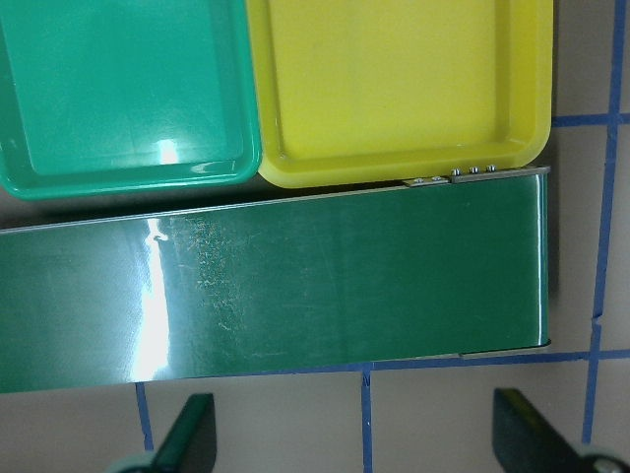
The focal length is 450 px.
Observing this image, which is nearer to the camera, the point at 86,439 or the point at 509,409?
the point at 509,409

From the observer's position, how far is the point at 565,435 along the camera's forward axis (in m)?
0.49

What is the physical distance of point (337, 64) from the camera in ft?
1.36

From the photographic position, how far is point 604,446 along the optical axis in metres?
0.50

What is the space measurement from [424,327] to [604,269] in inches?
8.10

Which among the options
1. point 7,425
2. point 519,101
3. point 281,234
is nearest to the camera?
point 281,234

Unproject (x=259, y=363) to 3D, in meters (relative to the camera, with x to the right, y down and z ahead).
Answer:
(-0.055, 0.117, 0.409)

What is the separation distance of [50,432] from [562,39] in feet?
2.16

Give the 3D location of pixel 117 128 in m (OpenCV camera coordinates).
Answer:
(-0.192, -0.099, 0.429)

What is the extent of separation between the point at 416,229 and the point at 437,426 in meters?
0.24

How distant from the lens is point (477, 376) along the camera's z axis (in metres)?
0.48

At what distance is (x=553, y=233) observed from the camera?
1.461ft

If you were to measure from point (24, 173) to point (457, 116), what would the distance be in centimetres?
41.3

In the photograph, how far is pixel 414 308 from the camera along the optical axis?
1.300 feet

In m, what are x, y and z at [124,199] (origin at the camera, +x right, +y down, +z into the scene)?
(-0.192, -0.033, 0.446)

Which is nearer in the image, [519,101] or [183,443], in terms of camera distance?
[183,443]

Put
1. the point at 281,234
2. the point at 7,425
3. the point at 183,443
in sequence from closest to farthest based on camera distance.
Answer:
the point at 183,443 < the point at 281,234 < the point at 7,425

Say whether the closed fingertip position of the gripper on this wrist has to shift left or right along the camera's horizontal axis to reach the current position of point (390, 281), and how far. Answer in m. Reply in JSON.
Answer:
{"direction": "right", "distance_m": 0.049}

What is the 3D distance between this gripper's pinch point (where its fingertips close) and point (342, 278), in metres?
0.23

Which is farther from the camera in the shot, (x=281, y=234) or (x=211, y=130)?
(x=211, y=130)

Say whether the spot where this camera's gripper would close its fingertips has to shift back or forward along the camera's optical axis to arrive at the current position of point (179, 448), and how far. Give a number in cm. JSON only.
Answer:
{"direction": "back", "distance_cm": 4.7}

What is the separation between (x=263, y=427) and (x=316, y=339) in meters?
0.16

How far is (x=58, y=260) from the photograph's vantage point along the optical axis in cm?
39.2

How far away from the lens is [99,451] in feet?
1.67

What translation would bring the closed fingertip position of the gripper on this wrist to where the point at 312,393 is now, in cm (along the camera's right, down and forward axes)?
(-2.0, 11.2, 32.8)

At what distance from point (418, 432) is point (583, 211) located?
0.937 feet

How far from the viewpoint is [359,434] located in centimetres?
49.8
